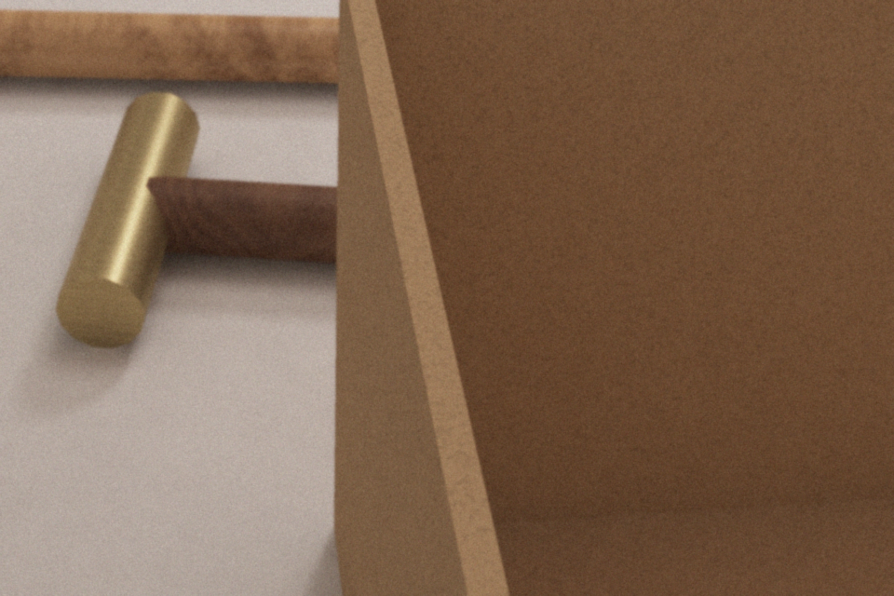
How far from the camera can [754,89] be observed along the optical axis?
426 mm

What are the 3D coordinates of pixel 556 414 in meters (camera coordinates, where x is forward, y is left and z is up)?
(0.477, -0.029, -0.031)

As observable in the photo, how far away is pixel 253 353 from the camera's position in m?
0.558

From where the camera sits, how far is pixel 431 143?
42.2 cm

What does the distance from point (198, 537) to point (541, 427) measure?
0.320 ft

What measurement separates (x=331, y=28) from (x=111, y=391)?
195 mm

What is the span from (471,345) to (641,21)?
9.6cm

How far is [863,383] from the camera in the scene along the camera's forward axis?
0.485 meters

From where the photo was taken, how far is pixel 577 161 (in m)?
0.431

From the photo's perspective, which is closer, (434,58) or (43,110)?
(434,58)

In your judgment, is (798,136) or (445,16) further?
(798,136)

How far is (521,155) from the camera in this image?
0.428 m

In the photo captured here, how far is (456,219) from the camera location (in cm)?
43.6

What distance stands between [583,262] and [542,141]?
38 mm

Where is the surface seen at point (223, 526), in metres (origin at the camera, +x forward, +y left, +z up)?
(0.496, 0.061, -0.062)

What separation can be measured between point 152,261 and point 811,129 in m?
0.221

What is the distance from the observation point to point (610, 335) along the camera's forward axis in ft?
1.522

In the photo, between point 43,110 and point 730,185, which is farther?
point 43,110

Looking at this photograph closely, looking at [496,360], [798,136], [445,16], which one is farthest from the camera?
[496,360]

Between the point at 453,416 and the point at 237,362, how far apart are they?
0.287m

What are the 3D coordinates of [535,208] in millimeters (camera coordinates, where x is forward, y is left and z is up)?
(437, -21, 22)

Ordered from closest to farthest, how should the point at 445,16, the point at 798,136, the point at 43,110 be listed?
the point at 445,16 < the point at 798,136 < the point at 43,110

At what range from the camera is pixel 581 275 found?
0.451 metres
